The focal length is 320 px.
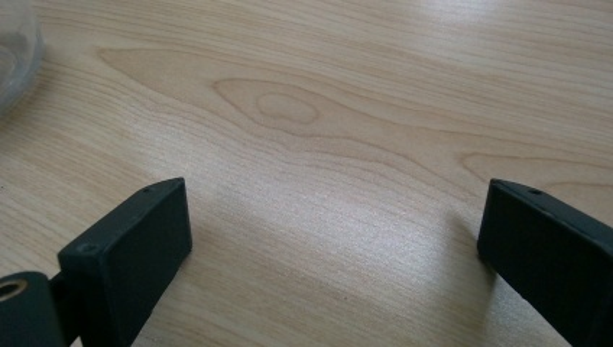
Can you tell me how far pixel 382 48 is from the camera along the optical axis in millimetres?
136

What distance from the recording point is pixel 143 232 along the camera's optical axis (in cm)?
6.6

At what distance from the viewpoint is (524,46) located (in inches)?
5.36

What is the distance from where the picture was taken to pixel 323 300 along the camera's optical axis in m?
0.09

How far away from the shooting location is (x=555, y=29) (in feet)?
0.46

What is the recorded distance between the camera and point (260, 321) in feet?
0.29

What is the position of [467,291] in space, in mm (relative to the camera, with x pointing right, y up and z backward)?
(47, -35, -91)

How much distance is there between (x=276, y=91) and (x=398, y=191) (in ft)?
0.20

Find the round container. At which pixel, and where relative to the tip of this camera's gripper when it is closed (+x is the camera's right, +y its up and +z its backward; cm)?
(16, 58), offset (-12.6, 5.3, -1.4)

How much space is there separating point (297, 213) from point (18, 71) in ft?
0.41

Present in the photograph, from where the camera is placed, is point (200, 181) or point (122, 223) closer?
point (122, 223)

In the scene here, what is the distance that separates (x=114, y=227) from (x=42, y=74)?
113 millimetres

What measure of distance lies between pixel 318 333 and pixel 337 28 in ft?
0.41

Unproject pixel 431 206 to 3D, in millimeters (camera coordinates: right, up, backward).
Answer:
(41, -11, -103)

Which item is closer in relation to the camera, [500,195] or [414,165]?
[500,195]

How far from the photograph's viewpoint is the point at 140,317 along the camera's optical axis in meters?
0.07

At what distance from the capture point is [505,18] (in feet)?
0.47

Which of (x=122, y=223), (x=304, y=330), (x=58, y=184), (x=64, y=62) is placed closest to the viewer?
(x=122, y=223)
